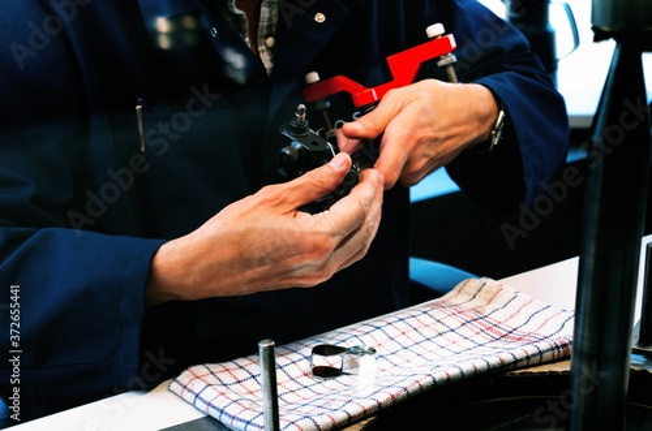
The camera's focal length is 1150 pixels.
Looking at this photo, what's the depth of the wristwatch near column 493, row 136? Give it in centimetres. Format: JSON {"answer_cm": 84}
Which has the lower depth value, the point at column 591, row 242 or the point at column 278, row 30? Format: JSON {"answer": "point at column 591, row 242"}
What's the depth to the red tool handle? Give it in centimetres. Format: JSON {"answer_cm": 80}
How far does the camera sit from the point at column 634, row 113? Give it in centimetres. Format: JSON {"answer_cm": 50}
